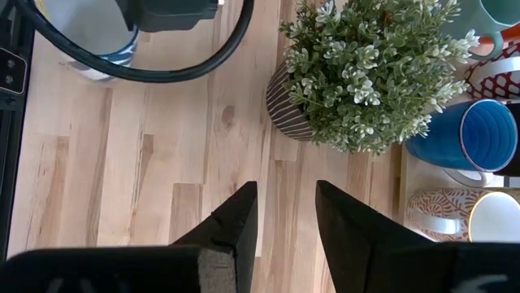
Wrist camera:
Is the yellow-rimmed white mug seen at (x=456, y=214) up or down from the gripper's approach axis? down
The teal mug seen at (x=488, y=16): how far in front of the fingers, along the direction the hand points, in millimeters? 264
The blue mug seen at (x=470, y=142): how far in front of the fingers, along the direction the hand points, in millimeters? 245
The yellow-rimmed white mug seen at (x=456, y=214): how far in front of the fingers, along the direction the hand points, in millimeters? 168
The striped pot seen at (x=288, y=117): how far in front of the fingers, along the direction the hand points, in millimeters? 228
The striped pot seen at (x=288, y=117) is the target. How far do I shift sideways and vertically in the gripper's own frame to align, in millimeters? 18 right / 26 down
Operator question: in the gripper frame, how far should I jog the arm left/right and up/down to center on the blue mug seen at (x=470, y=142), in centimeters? 27.3 right / 6.6 down
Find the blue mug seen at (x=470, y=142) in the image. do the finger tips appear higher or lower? lower
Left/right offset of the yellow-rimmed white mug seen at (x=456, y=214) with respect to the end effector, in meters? 0.217 right
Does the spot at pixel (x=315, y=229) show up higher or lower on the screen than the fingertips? lower
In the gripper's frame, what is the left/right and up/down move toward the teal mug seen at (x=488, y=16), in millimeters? 265 right / 93 up
